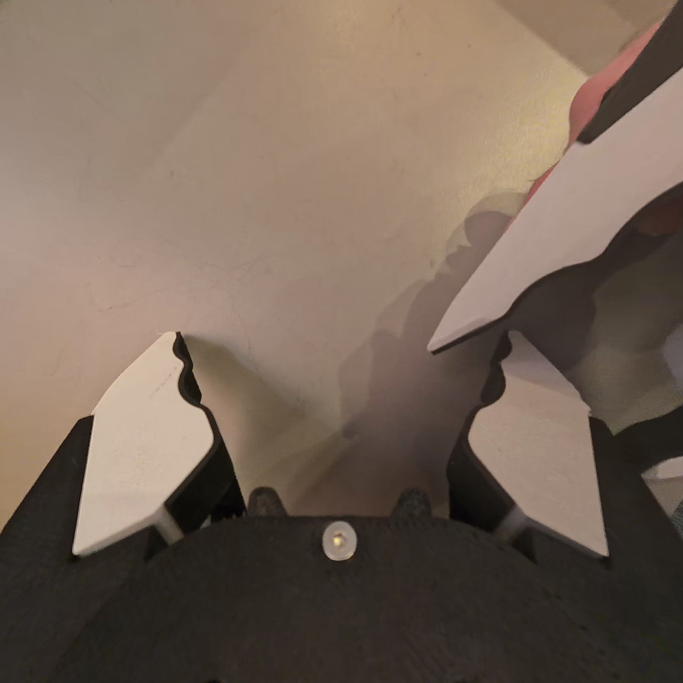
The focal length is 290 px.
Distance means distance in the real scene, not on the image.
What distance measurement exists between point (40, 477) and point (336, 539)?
0.066m

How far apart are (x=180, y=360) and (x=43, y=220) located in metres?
0.117

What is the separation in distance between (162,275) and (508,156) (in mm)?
176

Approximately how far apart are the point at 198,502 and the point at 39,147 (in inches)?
7.53

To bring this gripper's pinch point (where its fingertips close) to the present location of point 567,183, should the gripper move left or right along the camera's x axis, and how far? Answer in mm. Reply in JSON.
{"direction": "right", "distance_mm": 53}

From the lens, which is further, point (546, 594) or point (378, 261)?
point (378, 261)

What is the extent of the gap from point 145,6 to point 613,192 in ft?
0.744

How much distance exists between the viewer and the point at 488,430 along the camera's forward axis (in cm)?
7.3

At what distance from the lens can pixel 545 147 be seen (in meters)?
0.140

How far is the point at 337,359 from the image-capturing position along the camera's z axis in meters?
0.133

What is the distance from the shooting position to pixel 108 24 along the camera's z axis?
0.477 feet

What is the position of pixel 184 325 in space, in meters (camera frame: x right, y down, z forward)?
(-0.074, -0.007, 0.134)

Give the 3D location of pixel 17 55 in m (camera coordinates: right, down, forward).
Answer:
(-0.163, -0.144, 0.144)

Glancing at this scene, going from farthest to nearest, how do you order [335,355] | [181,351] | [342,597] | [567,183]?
[335,355], [181,351], [567,183], [342,597]

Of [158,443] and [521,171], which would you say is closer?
[158,443]

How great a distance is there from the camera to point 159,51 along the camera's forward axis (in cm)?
14.4

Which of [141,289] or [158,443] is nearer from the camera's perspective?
[158,443]

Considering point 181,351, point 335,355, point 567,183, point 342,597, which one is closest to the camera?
point 342,597

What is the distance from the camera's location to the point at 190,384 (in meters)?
0.094

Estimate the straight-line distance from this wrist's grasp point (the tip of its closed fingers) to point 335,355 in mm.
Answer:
20

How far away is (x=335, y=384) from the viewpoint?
132mm

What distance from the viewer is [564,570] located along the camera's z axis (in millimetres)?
49

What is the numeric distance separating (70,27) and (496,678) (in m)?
0.278

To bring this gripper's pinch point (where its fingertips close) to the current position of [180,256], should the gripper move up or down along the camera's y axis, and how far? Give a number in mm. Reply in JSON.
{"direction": "up", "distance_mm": 30}

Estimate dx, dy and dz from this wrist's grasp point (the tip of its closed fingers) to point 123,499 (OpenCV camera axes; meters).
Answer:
(-0.045, 0.043, -0.084)

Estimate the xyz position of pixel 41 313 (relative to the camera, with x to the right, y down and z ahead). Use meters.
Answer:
(-0.141, -0.013, 0.134)

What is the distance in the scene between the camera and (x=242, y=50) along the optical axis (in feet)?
0.473
